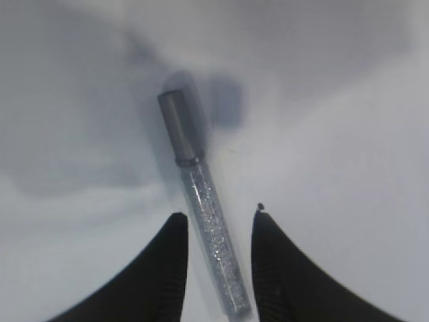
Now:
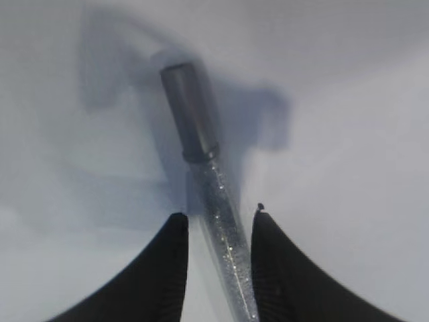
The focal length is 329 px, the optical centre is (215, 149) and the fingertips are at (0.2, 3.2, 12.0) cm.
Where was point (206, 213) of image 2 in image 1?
[197, 209]
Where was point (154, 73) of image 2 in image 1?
[153, 97]
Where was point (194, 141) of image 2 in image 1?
[184, 150]
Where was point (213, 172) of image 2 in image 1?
[199, 174]
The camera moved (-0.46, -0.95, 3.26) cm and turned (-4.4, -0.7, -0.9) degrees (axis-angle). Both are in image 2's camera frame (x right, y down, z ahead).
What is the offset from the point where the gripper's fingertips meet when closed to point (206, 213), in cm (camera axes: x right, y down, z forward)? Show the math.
Match in image 1: (197, 209)
Lens distortion: small
Corrected for the turn = (197, 209) rotated by (4.4, 0.7, 0.9) degrees = (200, 183)
Parallax in y = 183 - 213 = -30 px
Pixels from centre = 183 - 149 = 34 px
Depth = (focal length * move down - pixels from centre * move ahead) / parallax = (329 * (-0.95) - 34 * 3.26) / (-30) = (-312.55 - 110.84) / (-30) = -423.39 / (-30) = 14.1 cm
Right of the camera = (x - centre x) * depth / focal length = (206 - 215) * 14.1 / 329 = -0.4 cm
Down from the camera = (y - centre y) * depth / focal length = (213 - 149) * 14.1 / 329 = 2.7 cm
Offset = (right, down, depth) - fingertips = (-0.4, 2.7, 14.1) - (0.2, 3.2, 12.0) = (-0.6, -0.5, 2.1) cm
If I closed now, would that point be between the fingertips? no
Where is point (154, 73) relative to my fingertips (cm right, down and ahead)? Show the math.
Match in image 1: (153, 97)
Lens distortion: small
Corrected for the turn = (153, 97) rotated by (4.4, 0.7, 0.9) degrees = (157, 70)
Parallax in x = 157 - 154 = 3 px, too small to triangulate
Depth ≈ 11.5 cm
Right of the camera = (x - centre x) * depth / focal length = (154 - 215) * 11.5 / 329 = -2.1 cm
Down from the camera = (y - centre y) * depth / focal length = (73 - 149) * 11.5 / 329 = -2.7 cm
Offset = (right, down, depth) - fingertips = (-2.1, -2.7, 11.5) - (0.2, 3.2, 12.0) = (-2.3, -5.9, -0.5) cm
If I closed now, would that point be between the fingertips? no
